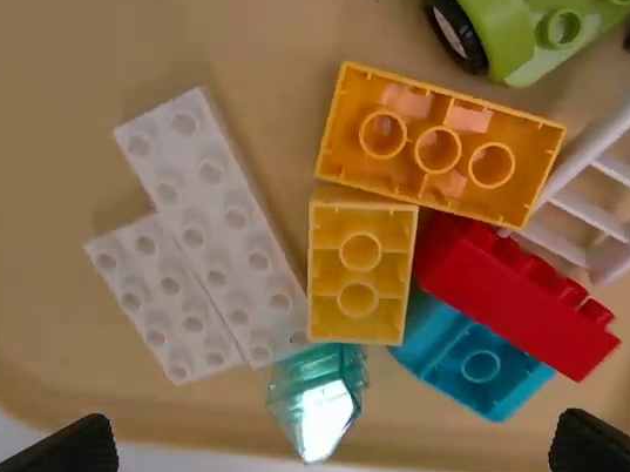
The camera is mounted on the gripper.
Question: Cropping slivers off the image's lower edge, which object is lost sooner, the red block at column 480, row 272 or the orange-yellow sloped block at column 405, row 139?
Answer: the red block

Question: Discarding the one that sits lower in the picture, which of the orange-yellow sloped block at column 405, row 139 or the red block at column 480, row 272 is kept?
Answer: the orange-yellow sloped block

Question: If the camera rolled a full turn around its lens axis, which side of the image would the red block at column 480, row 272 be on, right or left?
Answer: right

